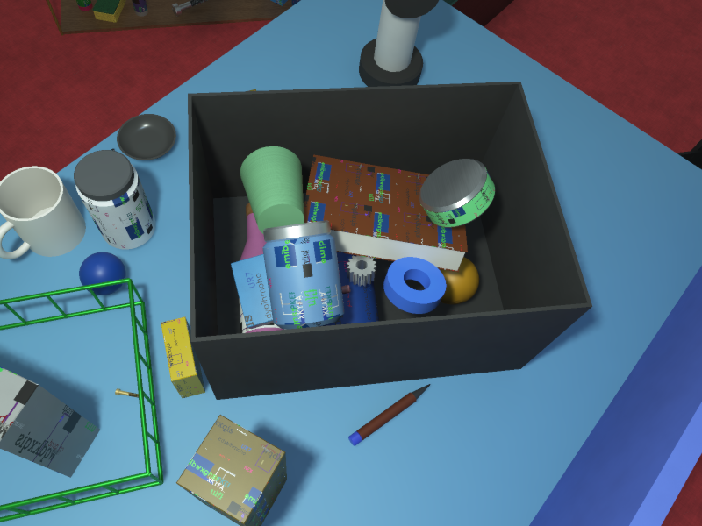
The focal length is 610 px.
Query: How far back from the lens is the book @ (379, 213)?
1) 73.5cm
2) 17.2cm
3) 35.5cm
Result: 1) 73.5cm
Query: What is the distance between the camera and point (521, 337)?
1) 40.1cm
2) 69.4cm
Result: 2) 69.4cm
Query: Tell me the distance from the viewpoint to the box @ (236, 473).
1) 54.7cm
2) 86.6cm
Result: 1) 54.7cm
Query: How much farther away does point (476, 77) sit than the jar @ (115, 198)?
1) 30.8cm
2) 17.0cm
Result: 1) 30.8cm
Query: Point (15, 460) is less than 50cm from camera, true?
1) No
2) Yes
Result: 1) No
Query: Is point (568, 204) located more distant from the camera compared to point (78, 480)?
1) Yes
2) No
Result: 1) Yes
Query: Is point (373, 45) in excess of 40cm from the lens?
1) No
2) Yes
Result: 2) Yes
Query: Does point (616, 63) sit beyond the 500cm mark from the camera?
1) No
2) Yes
Result: 1) No
